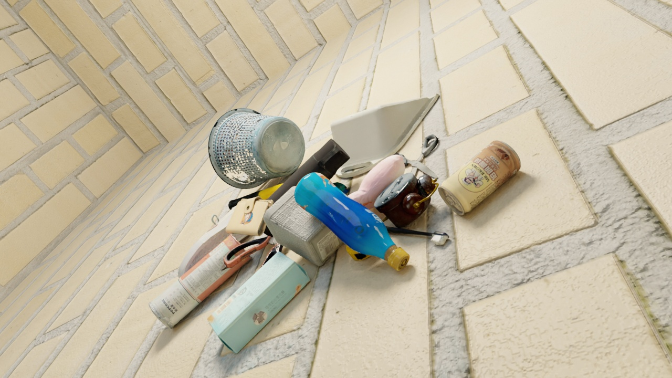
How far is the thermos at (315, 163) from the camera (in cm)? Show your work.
Opposite edges: (272, 203), (337, 143)
True size across the line of sight ~ 18.8 cm
Size in pixels = sqrt((337 - 272)**2 + (203 - 143)**2) = 88 px
Focal length ~ 480 px
Depth = focal length * true size / size in pixels = 480 * 18.8 / 88 = 102.5 cm
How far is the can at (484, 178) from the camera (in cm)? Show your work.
Opposite edges: (446, 204), (513, 149)
True size across the line of sight ~ 13.0 cm
Size in pixels = sqrt((513 - 446)**2 + (204 - 149)**2) = 87 px
Depth = focal length * true size / size in pixels = 480 * 13.0 / 87 = 71.7 cm
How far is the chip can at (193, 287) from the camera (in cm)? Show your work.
Opposite edges: (156, 317), (240, 244)
True size across the line of sight ~ 23.1 cm
Size in pixels = sqrt((240 - 156)**2 + (317 - 244)**2) = 111 px
Depth = focal length * true size / size in pixels = 480 * 23.1 / 111 = 99.9 cm
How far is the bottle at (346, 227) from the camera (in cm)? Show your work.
Opposite edges: (299, 181), (405, 265)
True size across the line of sight ~ 21.0 cm
Size in pixels = sqrt((405 - 299)**2 + (265 - 181)**2) = 135 px
Depth = focal length * true size / size in pixels = 480 * 21.0 / 135 = 74.7 cm
